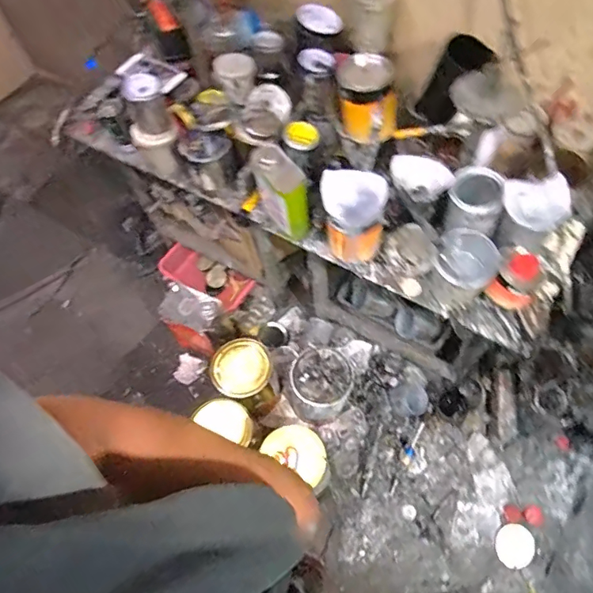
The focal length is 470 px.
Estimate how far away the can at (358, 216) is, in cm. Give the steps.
Edges: (353, 169), (353, 263)
Physical size: about 18.5 cm
Apparent size = 263 - 169 = 94 px
Depth = focal length * physical size / apparent size = 470 * 18.5 / 94 = 92.5 cm
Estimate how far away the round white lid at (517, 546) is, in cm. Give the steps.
Edges: (515, 523), (515, 570)
Physical size: about 12.2 cm
Apparent size = 570 - 523 = 47 px
Depth = focal length * physical size / apparent size = 470 * 12.2 / 47 = 122.0 cm
